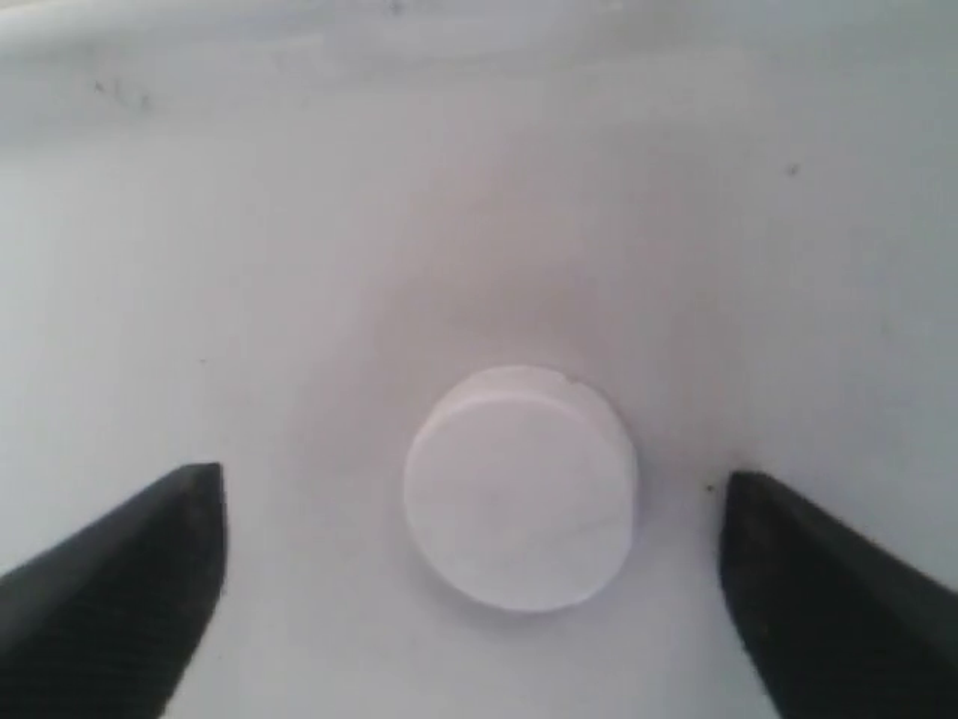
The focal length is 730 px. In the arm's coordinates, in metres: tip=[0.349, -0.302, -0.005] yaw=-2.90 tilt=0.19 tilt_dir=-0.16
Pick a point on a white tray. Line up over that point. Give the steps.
White tray: pixel (481, 180)
Where the gripper would land: (490, 508)
Error right in the image ≈ -0.004 m
Error up in the image ≈ 0.054 m
Image right, in the arm's axes = (cos(yaw), sin(yaw)) = (cos(-2.90), sin(-2.90)) = (-0.971, -0.239)
Image up, in the arm's axes = (-sin(yaw), cos(yaw)) = (0.239, -0.971)
Move = error right × image right + error up × image up = -0.004 × (-0.971, -0.239) + 0.054 × (0.239, -0.971) = (0.017, -0.051) m
Target = tip + move = (0.349, -0.302) + (0.017, -0.051) = (0.366, -0.353) m
Length of the move = √(0.017² + (-0.051)²) = 0.054 m
Lined up to begin with (within 0.02 m)? 0.054 ≥ 0.02, so no
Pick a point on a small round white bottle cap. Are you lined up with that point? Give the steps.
Small round white bottle cap: pixel (521, 487)
Where the gripper would land: (490, 508)
Error right in the image ≈ 0.005 m
Error up in the image ≈ 0.005 m
Image right, in the arm's axes = (cos(yaw), sin(yaw)) = (cos(-2.90), sin(-2.90)) = (-0.971, -0.239)
Image up, in the arm's axes = (-sin(yaw), cos(yaw)) = (0.239, -0.971)
Move = error right × image right + error up × image up = 0.005 × (-0.971, -0.239) + 0.005 × (0.239, -0.971) = (-0.004, -0.006) m
Target = tip + move = (0.349, -0.302) + (-0.004, -0.006) = (0.345, -0.308) m
Length of the move = √((-0.004)² + (-0.006)²) = 0.007 m
Lined up (within 0.02 m)? 0.007 < 0.02, so yes
